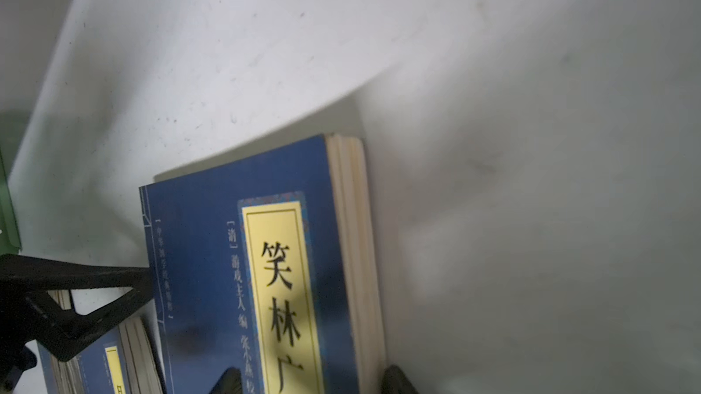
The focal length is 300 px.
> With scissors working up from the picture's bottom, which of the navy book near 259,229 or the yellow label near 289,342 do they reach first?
The yellow label
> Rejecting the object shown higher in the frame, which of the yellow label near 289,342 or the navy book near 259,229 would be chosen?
The yellow label
